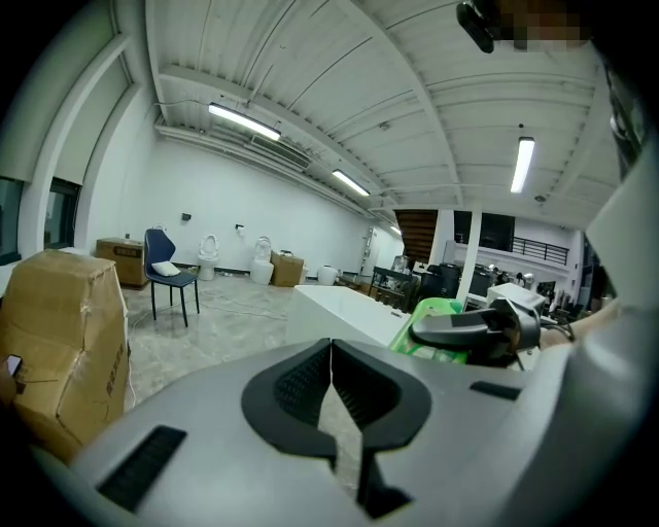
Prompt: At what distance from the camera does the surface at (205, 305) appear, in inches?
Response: 65 inches

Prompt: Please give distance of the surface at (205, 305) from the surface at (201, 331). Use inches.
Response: 24 inches

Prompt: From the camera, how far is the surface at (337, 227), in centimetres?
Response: 519 centimetres

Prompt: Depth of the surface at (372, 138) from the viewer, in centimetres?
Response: 220 centimetres

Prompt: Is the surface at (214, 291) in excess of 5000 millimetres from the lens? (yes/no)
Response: No

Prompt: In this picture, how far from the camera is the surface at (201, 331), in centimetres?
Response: 115 centimetres

